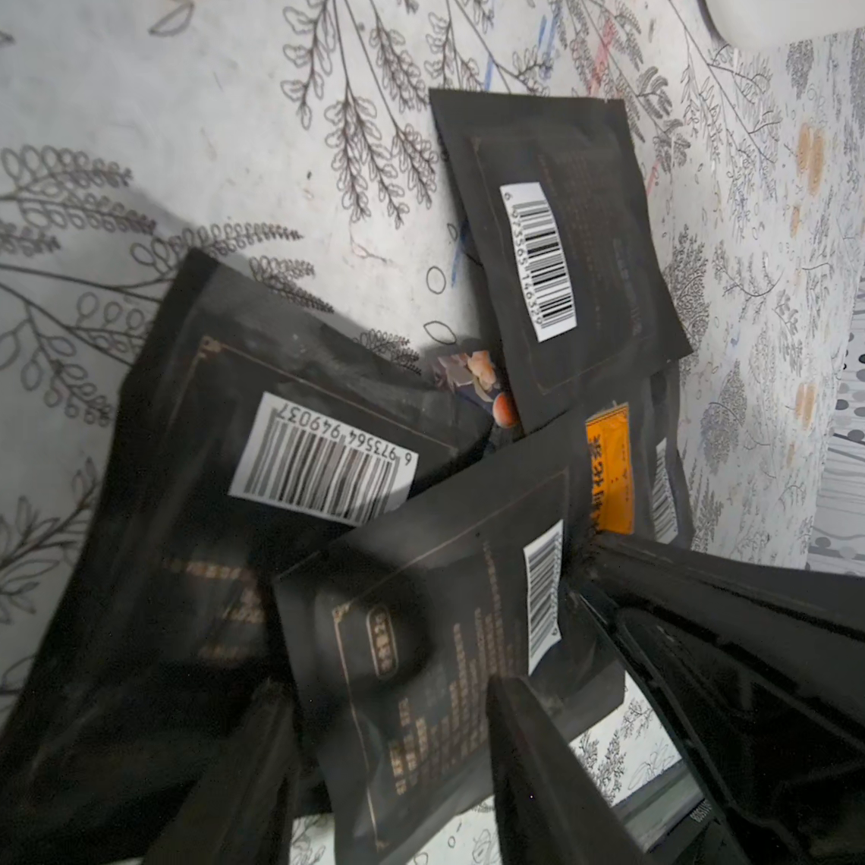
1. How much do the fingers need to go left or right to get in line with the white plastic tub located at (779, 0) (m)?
Close to 0.13 metres to the right.
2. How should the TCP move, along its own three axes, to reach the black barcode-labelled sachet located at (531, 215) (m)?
You'd move 0.04 metres to the right, 0.07 metres up and 0.07 metres forward.
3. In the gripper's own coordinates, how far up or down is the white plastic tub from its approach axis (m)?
Looks like 0.13 metres up.
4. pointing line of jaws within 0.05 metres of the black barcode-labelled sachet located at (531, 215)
no
